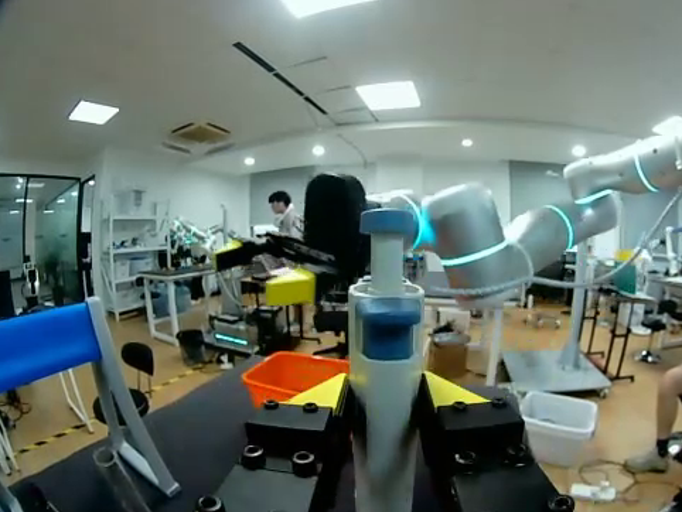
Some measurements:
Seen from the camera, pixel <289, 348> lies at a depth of two hundred eighty-six centimetres.
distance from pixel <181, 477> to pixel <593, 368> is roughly two hundred fifty-nine centimetres
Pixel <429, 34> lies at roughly one hundred seventy-four centimetres from the camera.
